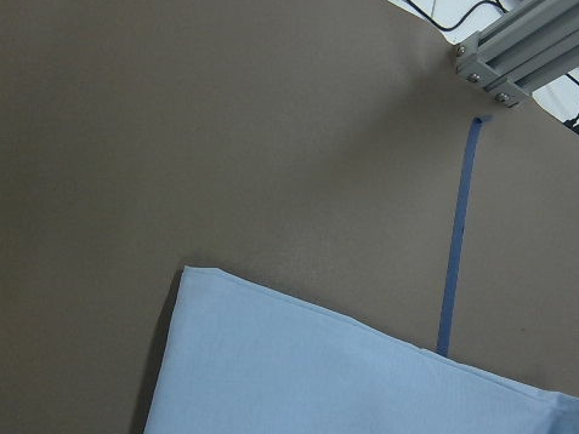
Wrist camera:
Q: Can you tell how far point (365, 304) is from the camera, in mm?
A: 366mm or so.
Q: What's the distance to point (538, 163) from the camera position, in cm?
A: Close to 49.9cm.
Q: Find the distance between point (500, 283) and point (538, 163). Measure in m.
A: approx 0.131m
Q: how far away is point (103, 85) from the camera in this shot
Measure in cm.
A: 32.0cm.
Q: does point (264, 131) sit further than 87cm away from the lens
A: no
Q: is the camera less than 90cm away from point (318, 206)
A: yes
